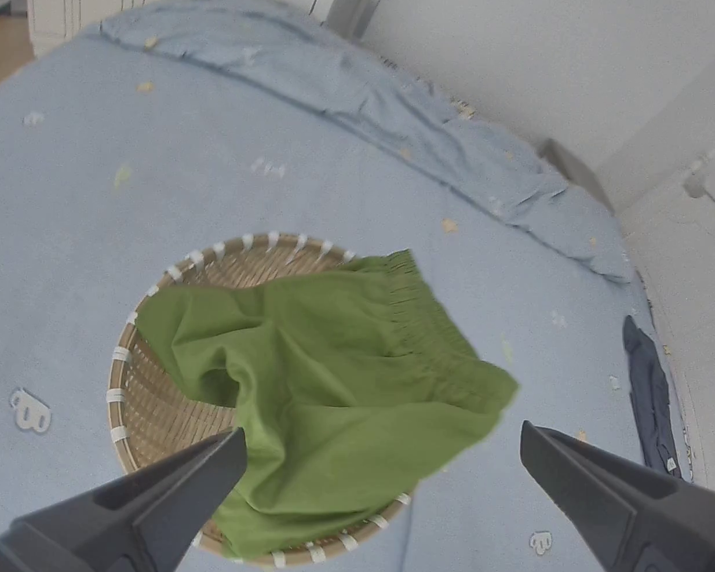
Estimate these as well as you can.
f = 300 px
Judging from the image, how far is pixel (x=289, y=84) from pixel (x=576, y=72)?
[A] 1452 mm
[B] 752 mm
A
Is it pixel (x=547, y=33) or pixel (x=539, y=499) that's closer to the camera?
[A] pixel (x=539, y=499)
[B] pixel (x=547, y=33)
A
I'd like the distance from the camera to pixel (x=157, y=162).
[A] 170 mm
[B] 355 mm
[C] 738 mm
B
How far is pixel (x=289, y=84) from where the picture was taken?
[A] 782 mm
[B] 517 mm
B
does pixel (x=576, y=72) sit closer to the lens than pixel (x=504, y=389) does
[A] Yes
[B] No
B
